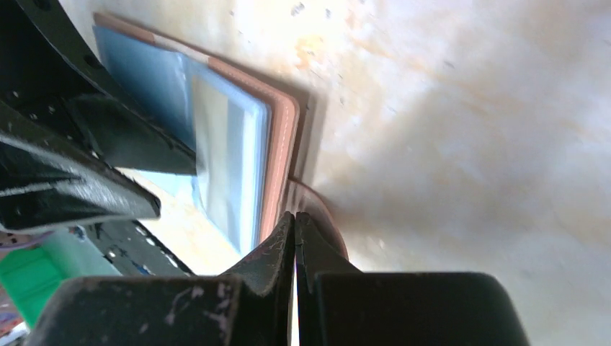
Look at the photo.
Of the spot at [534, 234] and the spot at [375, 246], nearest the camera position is the spot at [534, 234].
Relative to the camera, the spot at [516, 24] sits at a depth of 7.9 cm.
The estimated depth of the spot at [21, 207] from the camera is 15.3 cm.
